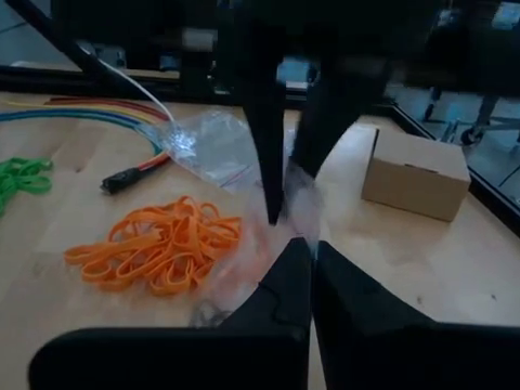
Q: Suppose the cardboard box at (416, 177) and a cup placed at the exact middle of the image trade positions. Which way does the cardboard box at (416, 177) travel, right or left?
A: left
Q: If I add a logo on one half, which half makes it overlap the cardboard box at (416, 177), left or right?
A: right
